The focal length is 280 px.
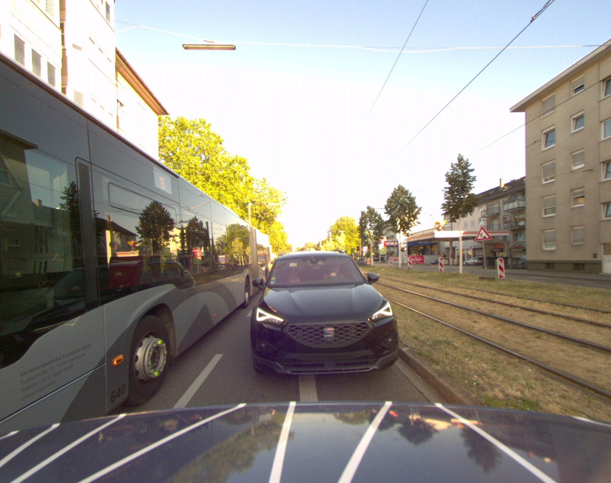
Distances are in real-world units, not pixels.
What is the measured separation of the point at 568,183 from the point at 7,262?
29.9 m

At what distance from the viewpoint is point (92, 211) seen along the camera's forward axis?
2275 millimetres

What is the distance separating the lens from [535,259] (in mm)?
24823

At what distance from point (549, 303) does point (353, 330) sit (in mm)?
9775

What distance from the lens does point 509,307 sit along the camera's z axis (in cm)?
864

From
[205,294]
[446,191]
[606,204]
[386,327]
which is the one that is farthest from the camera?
[606,204]

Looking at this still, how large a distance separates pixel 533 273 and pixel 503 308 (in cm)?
1893

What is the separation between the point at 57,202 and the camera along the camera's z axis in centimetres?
194

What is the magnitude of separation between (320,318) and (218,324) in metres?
3.06

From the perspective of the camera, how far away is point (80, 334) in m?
2.01

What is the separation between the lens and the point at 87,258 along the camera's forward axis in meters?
2.19

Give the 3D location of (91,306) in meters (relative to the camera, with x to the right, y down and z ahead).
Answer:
(-1.77, 0.54, 2.22)

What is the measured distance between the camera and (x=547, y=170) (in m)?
24.2

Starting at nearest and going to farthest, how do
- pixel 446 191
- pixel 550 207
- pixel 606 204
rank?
pixel 446 191 → pixel 606 204 → pixel 550 207

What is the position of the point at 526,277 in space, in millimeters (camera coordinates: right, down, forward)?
(15086, 2573, 20039)

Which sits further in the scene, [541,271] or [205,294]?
[541,271]

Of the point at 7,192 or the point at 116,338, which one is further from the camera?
the point at 116,338

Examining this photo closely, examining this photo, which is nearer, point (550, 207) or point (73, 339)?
point (73, 339)

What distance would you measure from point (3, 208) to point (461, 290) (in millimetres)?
14426

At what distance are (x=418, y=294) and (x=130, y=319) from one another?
11.1m

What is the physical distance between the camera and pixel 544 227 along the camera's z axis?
24.1 m

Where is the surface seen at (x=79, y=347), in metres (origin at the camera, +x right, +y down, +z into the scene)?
(-1.68, 0.79, 1.98)

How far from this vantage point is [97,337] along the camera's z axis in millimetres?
2191
